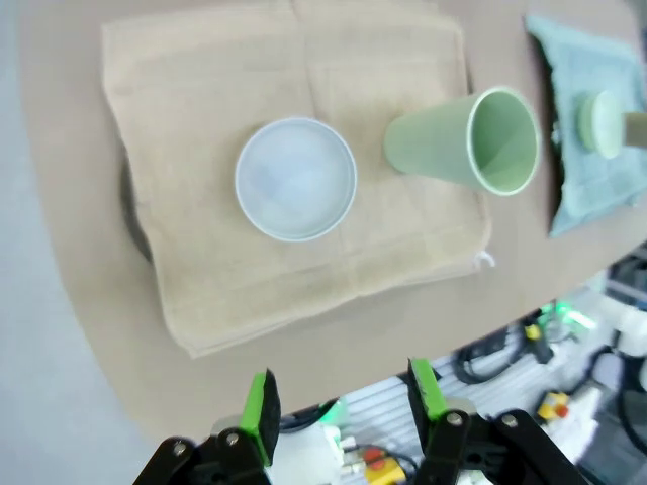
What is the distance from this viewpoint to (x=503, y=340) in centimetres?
79.8

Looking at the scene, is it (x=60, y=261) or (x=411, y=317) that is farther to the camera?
(x=411, y=317)

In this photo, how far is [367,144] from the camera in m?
0.416

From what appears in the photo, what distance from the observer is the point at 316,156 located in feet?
1.250

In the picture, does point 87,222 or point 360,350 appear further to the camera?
point 360,350

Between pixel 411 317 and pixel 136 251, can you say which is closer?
pixel 136 251

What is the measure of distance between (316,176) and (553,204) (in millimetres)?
508

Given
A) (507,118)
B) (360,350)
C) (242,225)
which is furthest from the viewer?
(360,350)

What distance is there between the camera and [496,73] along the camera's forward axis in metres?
0.475

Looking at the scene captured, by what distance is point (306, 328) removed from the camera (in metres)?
0.456

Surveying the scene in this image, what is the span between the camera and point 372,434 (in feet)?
2.405

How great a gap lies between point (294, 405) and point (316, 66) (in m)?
0.437

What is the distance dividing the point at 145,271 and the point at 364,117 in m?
0.298

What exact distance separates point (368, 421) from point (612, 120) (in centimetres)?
78.1

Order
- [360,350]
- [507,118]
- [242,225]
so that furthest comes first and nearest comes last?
[360,350] → [242,225] → [507,118]

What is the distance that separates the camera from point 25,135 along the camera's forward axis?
270 millimetres

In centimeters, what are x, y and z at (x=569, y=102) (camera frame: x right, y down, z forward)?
(44.3, -26.0, 50.1)

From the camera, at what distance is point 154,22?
0.962 feet

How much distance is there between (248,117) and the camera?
0.358 meters

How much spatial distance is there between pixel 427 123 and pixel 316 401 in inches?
15.48

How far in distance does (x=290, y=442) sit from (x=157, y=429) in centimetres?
25.0

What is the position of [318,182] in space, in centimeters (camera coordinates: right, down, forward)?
(0.1, -7.2, 38.3)

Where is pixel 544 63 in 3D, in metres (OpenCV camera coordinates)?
(0.410, -0.339, 0.514)
